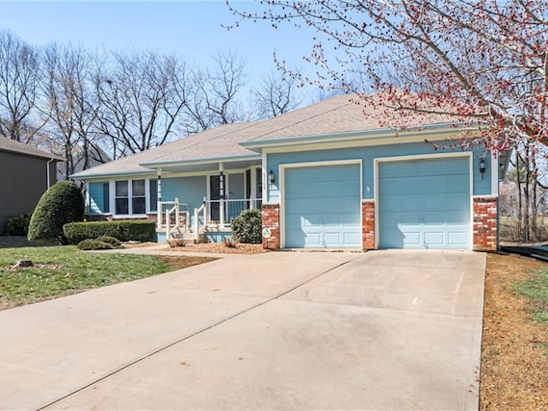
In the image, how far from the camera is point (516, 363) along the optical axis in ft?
11.8

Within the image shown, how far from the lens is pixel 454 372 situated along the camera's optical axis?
3.42m

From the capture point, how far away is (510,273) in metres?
7.28

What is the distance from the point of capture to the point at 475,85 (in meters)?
4.75

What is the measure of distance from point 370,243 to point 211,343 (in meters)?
6.95

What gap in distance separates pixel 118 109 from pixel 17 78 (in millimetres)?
7448

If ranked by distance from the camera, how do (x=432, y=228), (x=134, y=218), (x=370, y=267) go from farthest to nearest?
(x=134, y=218) → (x=432, y=228) → (x=370, y=267)

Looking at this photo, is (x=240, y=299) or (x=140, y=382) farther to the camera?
(x=240, y=299)

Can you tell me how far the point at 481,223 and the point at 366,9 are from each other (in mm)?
6819

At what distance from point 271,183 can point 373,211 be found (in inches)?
115

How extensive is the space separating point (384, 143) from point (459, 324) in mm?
6469

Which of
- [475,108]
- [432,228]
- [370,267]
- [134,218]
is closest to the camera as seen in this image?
[475,108]

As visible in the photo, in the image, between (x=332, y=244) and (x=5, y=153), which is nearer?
(x=332, y=244)

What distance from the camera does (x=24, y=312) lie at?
5380 millimetres

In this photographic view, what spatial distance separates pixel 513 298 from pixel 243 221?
8.26m

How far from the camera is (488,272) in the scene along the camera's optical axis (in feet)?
24.0

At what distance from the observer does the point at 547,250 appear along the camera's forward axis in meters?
13.3

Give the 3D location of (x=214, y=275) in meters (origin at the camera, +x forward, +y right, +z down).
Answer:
(7.74, -1.12, 1.31)

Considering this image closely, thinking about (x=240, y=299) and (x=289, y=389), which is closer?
(x=289, y=389)

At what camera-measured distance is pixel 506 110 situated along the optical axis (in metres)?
4.28

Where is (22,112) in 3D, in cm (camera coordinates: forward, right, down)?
(3110, -1895, -704)

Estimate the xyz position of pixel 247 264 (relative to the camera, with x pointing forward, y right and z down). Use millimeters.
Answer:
(8940, -582, 1266)

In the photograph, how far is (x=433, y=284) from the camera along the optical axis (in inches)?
257
